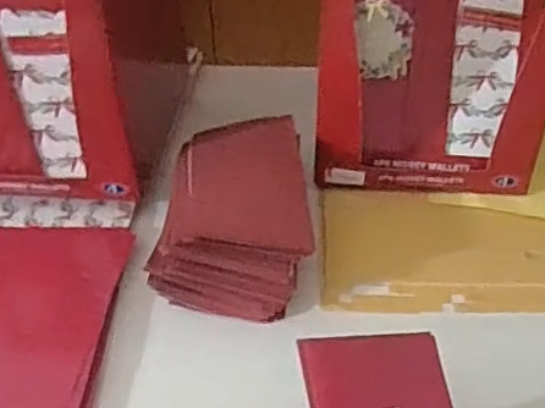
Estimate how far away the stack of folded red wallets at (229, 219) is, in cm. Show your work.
Edges: (255, 119), (255, 322)
Real span: about 17.0 cm
Apparent span = 322 - 119 = 203 px
Focal length: about 680 px
Distance from the camera = focal length * real span / apparent span = 680 * 17.0 / 203 = 56.9 cm
